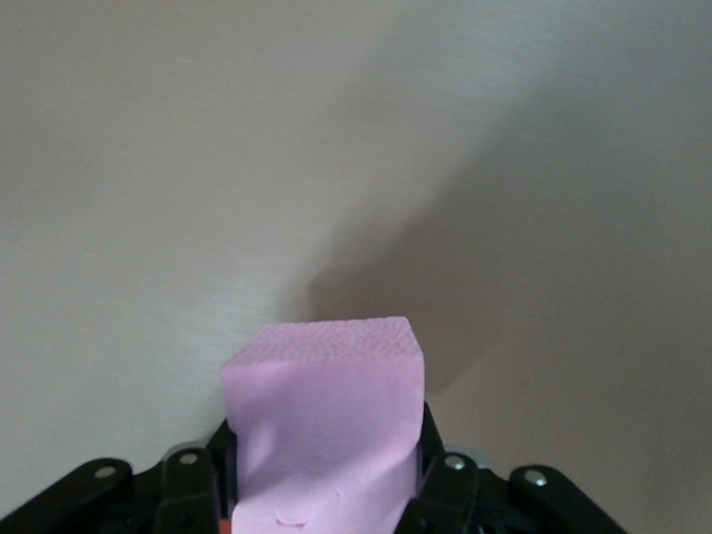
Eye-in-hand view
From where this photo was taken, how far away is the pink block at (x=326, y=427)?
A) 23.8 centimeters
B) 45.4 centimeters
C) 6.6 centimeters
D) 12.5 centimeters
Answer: D
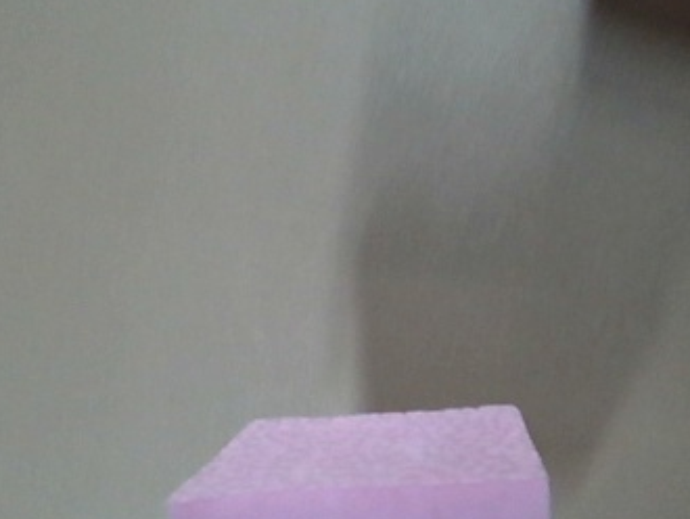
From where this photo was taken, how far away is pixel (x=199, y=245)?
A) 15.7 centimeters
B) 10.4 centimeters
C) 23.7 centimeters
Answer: C
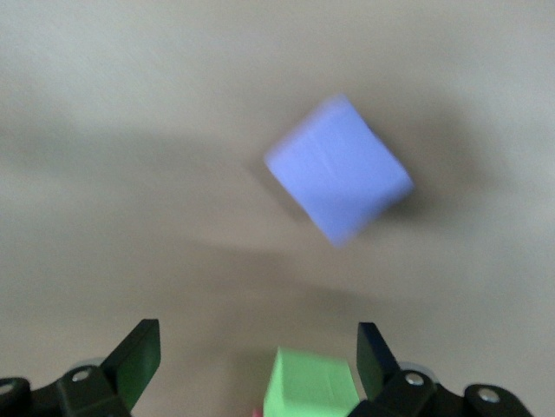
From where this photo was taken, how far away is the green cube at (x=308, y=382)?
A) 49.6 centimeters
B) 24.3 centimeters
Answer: B
